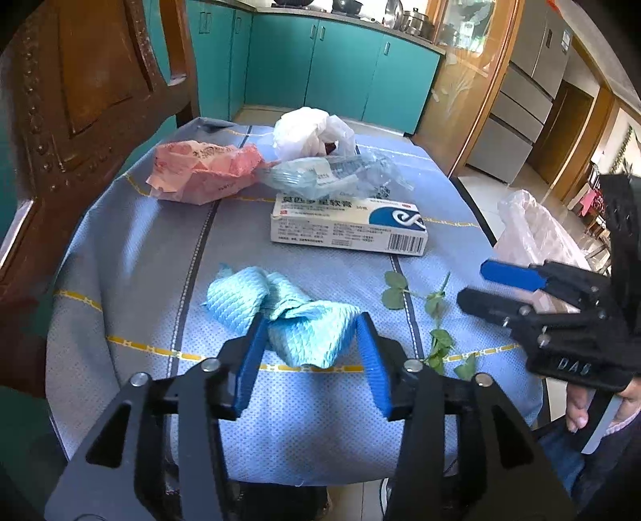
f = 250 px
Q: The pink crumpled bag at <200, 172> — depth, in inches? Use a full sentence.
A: Seen from the camera, the pink crumpled bag at <200, 172> lies at a depth of 6.7 inches.
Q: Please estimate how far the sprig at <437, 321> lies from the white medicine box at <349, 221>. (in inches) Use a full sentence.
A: The real-world distance between the sprig at <437, 321> and the white medicine box at <349, 221> is approximately 4.2 inches.
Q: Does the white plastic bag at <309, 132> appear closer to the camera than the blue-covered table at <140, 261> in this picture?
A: No.
